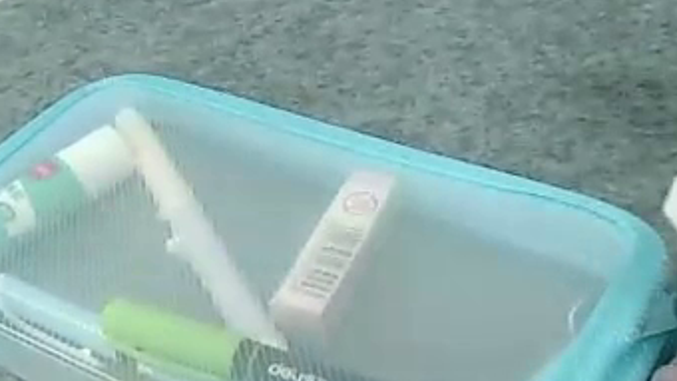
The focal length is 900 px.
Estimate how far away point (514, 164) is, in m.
0.30
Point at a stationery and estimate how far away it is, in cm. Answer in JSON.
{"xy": [222, 342], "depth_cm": 26.4}
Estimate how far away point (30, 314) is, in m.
0.28
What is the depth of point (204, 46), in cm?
38.3
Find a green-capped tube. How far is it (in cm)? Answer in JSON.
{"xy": [30, 206], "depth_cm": 31.4}
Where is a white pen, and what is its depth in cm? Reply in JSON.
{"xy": [190, 224], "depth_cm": 30.2}
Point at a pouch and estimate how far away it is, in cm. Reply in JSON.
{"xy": [498, 298], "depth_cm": 26.2}
